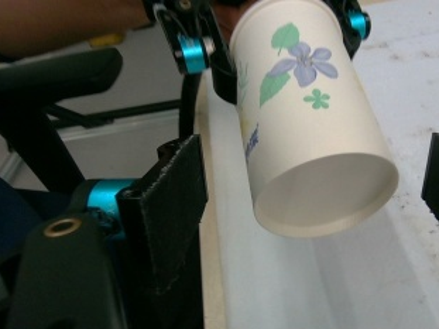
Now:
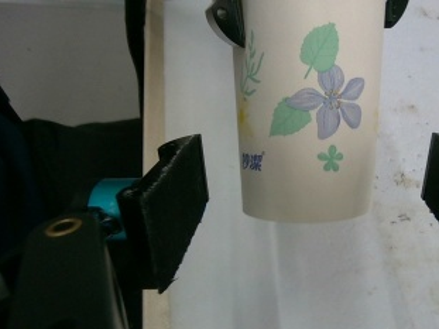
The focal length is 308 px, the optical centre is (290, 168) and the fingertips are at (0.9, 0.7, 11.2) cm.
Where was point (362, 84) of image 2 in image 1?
[334, 68]
